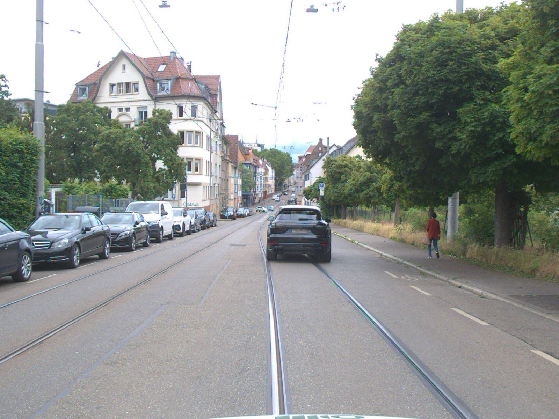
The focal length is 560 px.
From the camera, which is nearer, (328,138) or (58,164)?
(58,164)

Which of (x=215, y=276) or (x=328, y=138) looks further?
(x=328, y=138)

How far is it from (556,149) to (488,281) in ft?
12.7

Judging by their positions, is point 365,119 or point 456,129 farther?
point 365,119

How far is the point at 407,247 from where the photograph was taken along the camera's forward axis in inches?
988

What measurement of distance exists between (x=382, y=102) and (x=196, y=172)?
60.5 meters

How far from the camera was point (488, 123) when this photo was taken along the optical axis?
1359 centimetres

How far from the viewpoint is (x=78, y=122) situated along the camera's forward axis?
193ft

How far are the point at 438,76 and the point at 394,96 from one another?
149 cm

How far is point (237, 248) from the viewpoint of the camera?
2326cm

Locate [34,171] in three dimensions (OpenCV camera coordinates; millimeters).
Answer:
(-9248, -1347, 21445)

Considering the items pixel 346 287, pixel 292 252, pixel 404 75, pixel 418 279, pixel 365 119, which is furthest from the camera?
pixel 365 119

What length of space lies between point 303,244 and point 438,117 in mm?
4928

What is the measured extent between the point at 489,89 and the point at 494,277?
523cm

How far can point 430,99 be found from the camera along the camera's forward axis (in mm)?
14354

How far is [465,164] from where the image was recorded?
15.6 metres

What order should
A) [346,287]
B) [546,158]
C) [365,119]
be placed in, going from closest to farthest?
[546,158] → [346,287] → [365,119]

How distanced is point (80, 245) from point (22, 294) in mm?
5324

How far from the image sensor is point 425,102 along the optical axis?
47.7ft

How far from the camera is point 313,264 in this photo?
1650 centimetres

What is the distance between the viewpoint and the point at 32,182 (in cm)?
2153

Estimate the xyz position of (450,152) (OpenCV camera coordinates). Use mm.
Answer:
(4546, -1452, 14897)

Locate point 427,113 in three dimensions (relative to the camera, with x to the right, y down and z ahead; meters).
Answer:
(3.81, -2.36, 14.47)
